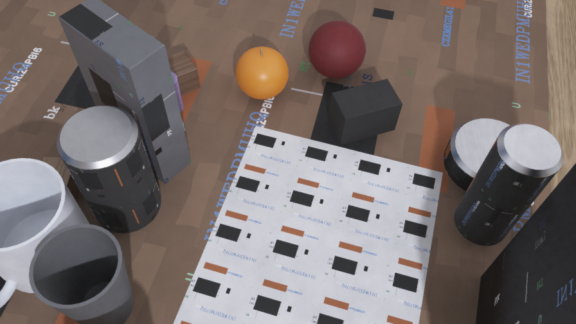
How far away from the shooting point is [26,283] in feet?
1.555

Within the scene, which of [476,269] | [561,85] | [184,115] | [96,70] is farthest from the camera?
[561,85]

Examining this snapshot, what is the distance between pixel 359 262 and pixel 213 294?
141 millimetres

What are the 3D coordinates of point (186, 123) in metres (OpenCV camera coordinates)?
(-0.114, -0.044, 0.607)

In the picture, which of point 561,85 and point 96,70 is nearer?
point 96,70

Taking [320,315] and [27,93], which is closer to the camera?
[320,315]

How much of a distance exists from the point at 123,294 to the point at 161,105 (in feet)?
0.538

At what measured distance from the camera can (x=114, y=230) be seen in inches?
20.49

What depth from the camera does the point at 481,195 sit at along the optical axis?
47.5cm

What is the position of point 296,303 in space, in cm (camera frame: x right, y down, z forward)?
(0.7, 12.9, 49.4)

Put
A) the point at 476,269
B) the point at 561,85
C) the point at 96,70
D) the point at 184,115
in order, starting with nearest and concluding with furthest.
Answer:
1. the point at 96,70
2. the point at 476,269
3. the point at 184,115
4. the point at 561,85

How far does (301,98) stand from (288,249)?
0.192 m

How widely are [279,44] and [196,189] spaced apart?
231 millimetres

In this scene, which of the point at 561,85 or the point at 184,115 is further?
the point at 561,85

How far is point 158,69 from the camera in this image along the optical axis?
0.446 metres

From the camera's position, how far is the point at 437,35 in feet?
2.281

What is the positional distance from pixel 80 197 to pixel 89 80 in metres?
0.124

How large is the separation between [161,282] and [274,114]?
226 mm

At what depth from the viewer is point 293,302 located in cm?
49.4

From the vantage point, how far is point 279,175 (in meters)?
0.571

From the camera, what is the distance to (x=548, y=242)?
0.363 metres

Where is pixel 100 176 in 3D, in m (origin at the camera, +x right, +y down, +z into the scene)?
(-0.152, 0.012, 0.440)

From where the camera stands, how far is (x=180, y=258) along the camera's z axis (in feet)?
1.692
